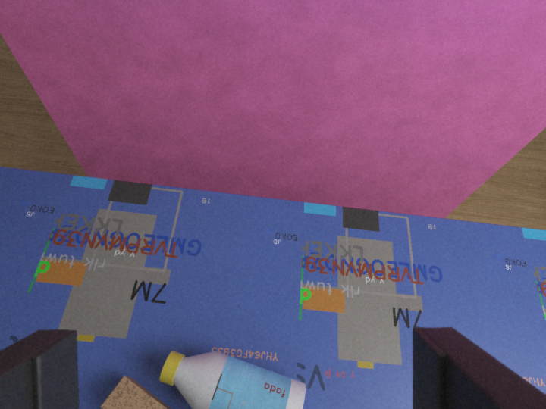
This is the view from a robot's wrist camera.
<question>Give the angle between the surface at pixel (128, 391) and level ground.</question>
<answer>approx. 0 degrees</answer>
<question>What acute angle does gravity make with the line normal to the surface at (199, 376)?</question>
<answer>approx. 30 degrees</answer>
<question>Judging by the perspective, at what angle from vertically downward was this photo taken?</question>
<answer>approx. 29 degrees</answer>
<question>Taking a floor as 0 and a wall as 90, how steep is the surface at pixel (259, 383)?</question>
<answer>approx. 26 degrees</answer>
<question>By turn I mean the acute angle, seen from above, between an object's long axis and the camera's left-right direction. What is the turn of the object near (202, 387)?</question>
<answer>approx. 18 degrees</answer>
